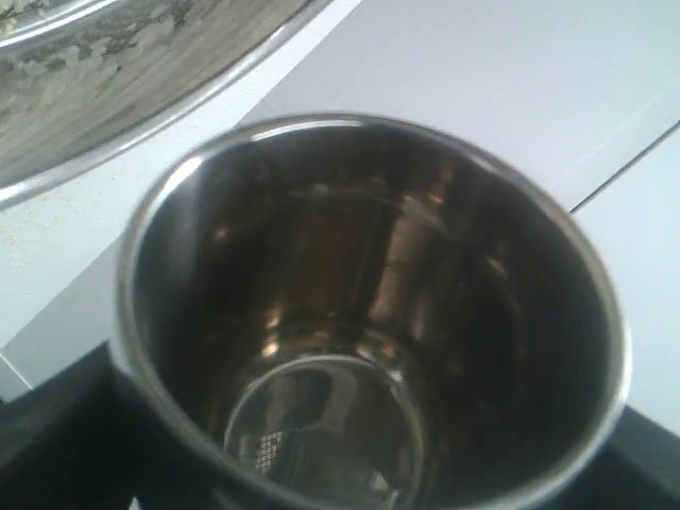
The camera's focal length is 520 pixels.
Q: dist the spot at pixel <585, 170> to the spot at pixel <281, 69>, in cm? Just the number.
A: 47.3
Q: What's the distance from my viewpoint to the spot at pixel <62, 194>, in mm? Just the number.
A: 293
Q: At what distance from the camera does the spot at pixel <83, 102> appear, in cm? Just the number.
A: 15.6
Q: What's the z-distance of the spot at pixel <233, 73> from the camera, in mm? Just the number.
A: 174
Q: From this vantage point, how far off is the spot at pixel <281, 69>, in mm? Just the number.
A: 437
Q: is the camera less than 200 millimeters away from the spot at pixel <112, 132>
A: yes
